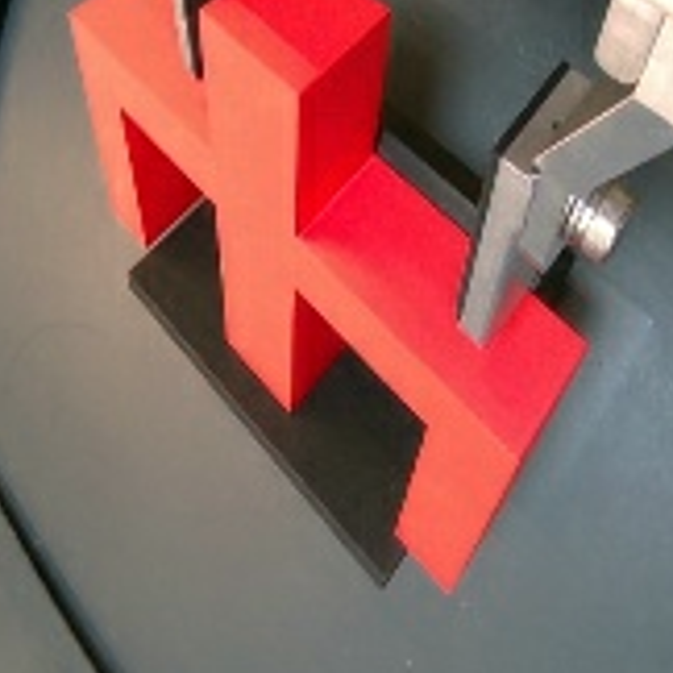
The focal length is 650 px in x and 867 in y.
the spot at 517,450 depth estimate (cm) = 13.6
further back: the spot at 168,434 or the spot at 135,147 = spot at 168,434
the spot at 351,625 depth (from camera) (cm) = 24.2
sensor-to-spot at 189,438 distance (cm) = 27.2
